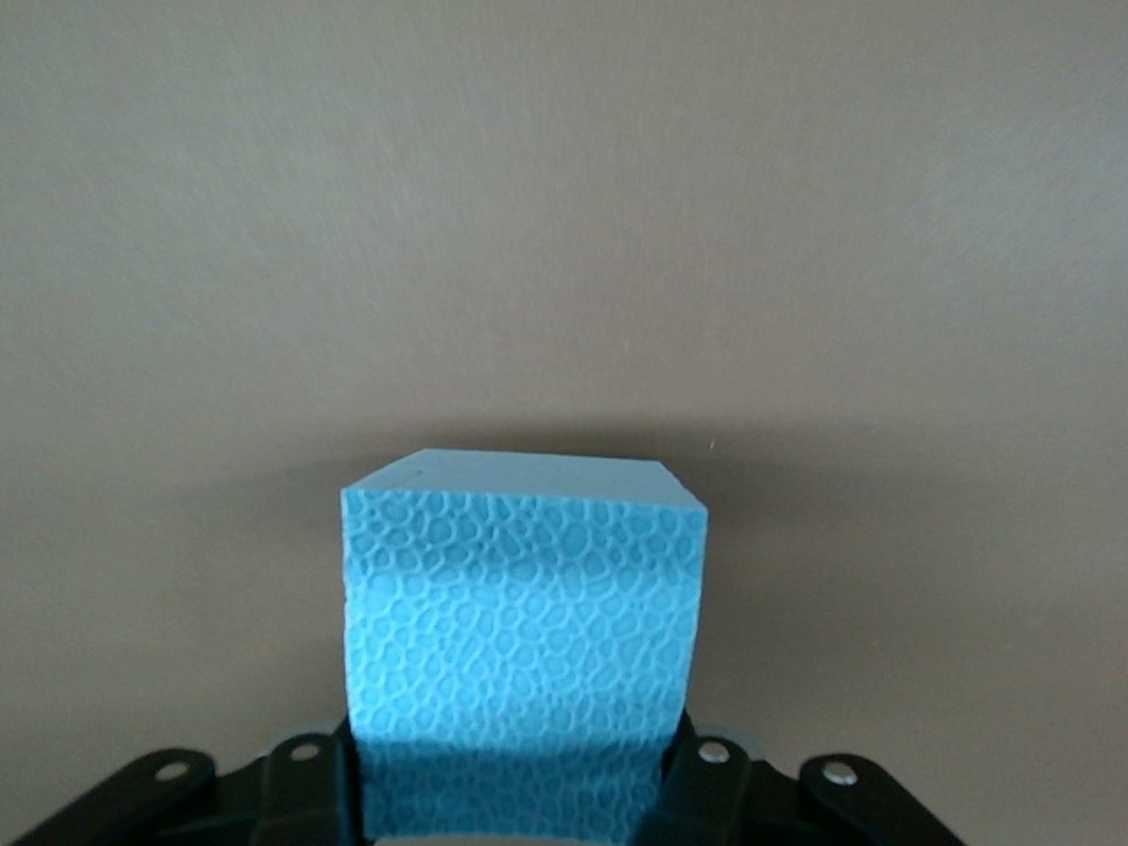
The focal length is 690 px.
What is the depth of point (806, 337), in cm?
18.5
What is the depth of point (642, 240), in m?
0.178
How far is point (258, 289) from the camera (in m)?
0.178
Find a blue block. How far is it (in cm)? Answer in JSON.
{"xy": [522, 589], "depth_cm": 12.0}
